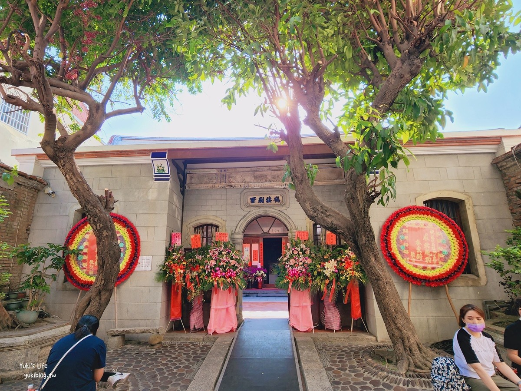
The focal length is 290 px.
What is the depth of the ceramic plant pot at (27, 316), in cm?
482.0
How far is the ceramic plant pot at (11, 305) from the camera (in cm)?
505.5
